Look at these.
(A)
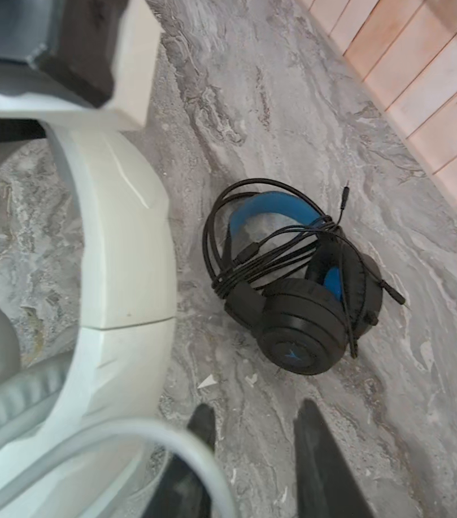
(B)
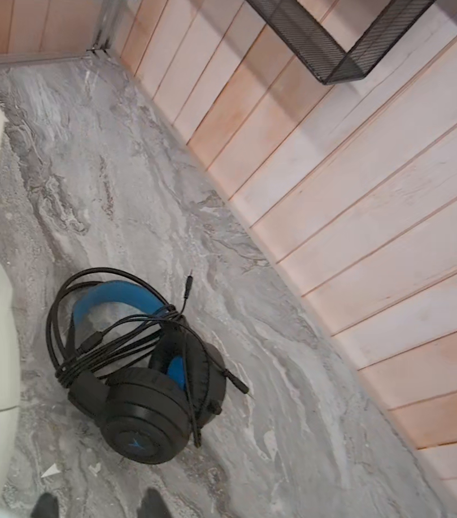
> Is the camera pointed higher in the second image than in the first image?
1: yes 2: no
1
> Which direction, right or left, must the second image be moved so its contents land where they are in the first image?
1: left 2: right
2
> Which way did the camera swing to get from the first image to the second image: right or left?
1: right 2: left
1
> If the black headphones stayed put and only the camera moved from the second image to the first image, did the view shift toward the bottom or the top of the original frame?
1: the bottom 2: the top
1
